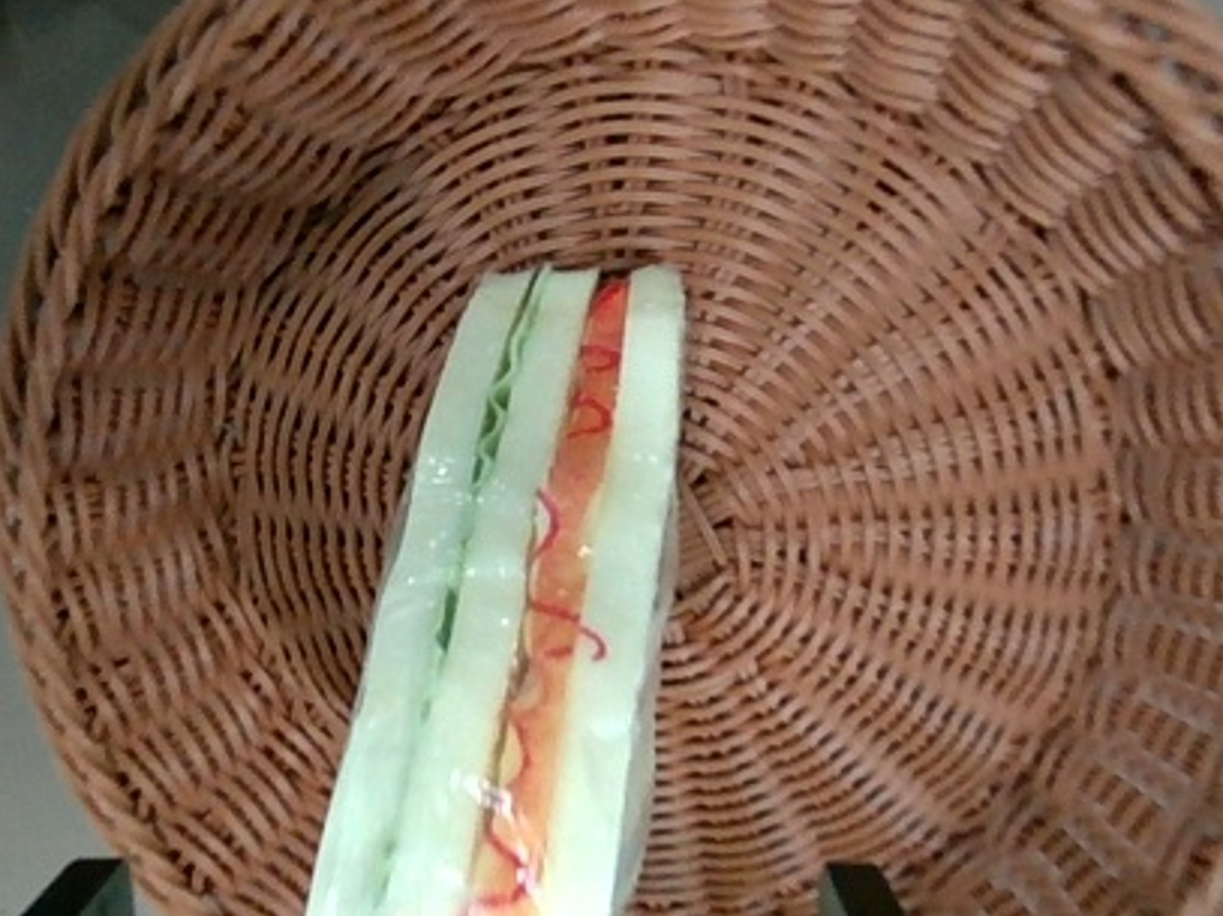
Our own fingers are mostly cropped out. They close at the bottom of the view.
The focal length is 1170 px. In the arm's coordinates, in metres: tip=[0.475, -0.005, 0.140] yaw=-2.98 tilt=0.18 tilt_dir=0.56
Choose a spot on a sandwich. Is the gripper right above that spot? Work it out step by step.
Sandwich: at (509, 644)
Where the gripper would land: (539, 757)
Gap right in the image ≈ -0.009 m
Gap up in the image ≈ 0.016 m
Image right, in the arm's axes = (cos(yaw), sin(yaw)) = (cos(-2.98), sin(-2.98)) = (-0.987, -0.161)
Image up, in the arm's axes = (-sin(yaw), cos(yaw)) = (0.161, -0.987)
Move = gap right × image right + gap up × image up = -0.009 × (-0.987, -0.161) + 0.016 × (0.161, -0.987) = (0.011, -0.014) m
New position = tip + move = (0.475, -0.005) + (0.011, -0.014) = (0.486, -0.019) m
Distance to move = √(0.011² + (-0.014)²) = 0.018 m
Lined up (within 0.02 m)? 0.018 < 0.02, so yes
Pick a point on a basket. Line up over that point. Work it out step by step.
Basket: at (1047, 373)
Where the gripper would land: (539, 757)
Gap right in the image ≈ 0.099 m
Gap up in the image ≈ 0.057 m
Image right, in the arm's axes = (cos(yaw), sin(yaw)) = (cos(-2.98), sin(-2.98)) = (-0.987, -0.161)
Image up, in the arm's axes = (-sin(yaw), cos(yaw)) = (0.161, -0.987)
Move = gap right × image right + gap up × image up = 0.099 × (-0.987, -0.161) + 0.057 × (0.161, -0.987) = (-0.089, -0.072) m
New position = tip + move = (0.475, -0.005) + (-0.089, -0.072) = (0.386, -0.077) m
Distance to move = √((-0.089)² + (-0.072)²) = 0.114 m
Lined up to begin with (within 0.02 m)? 0.114 ≥ 0.02, so no
